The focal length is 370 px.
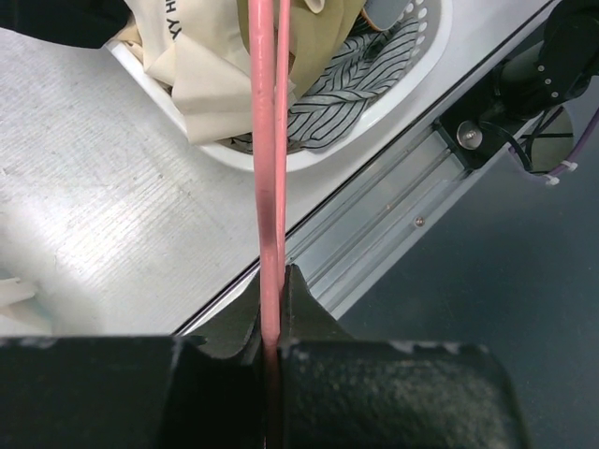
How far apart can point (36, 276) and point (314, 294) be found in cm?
22.8

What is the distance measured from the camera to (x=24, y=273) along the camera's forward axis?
0.931 ft

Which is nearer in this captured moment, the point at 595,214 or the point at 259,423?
the point at 259,423

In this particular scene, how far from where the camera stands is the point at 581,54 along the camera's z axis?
0.932ft

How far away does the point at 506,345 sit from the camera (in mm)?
384

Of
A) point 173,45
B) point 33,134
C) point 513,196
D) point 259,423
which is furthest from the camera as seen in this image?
point 513,196

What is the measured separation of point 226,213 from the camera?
322 mm

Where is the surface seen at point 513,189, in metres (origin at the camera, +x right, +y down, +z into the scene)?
(0.233, -0.042, 0.394)

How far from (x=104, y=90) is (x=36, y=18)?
0.318 ft

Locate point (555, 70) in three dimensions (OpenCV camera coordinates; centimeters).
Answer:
(21.8, -13.4, 30.7)

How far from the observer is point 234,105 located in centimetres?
20.4

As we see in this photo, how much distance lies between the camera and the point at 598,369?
0.411 meters

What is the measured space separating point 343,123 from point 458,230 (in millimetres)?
202

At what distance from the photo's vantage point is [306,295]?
0.107 m

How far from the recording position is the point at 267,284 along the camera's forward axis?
0.090 metres

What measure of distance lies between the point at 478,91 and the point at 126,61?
1.078ft

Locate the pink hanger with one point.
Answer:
(269, 140)

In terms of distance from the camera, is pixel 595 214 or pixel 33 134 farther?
pixel 595 214
